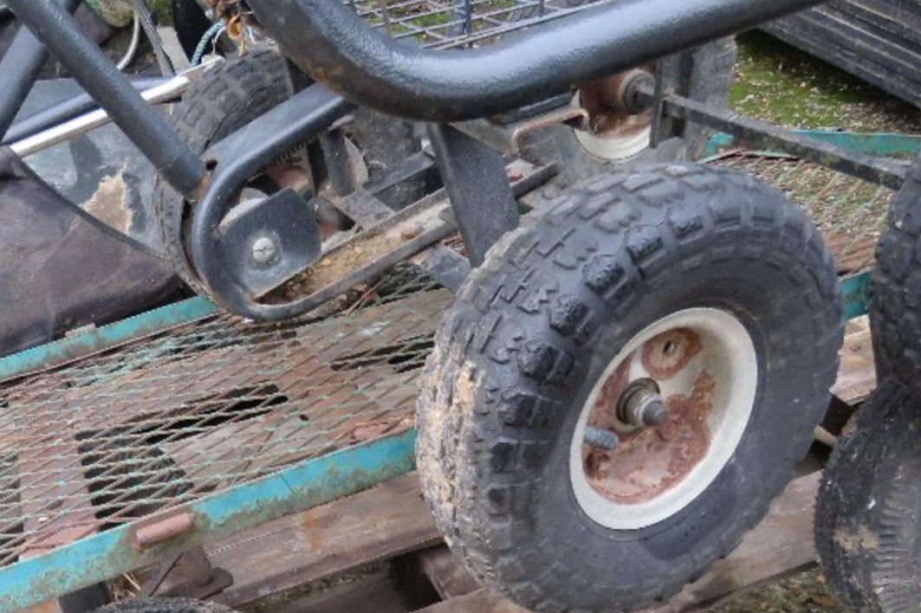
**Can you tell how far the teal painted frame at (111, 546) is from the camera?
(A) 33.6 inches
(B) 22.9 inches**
A

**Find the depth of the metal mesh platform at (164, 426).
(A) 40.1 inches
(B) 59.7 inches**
A

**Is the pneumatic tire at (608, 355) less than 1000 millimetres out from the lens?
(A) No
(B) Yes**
B

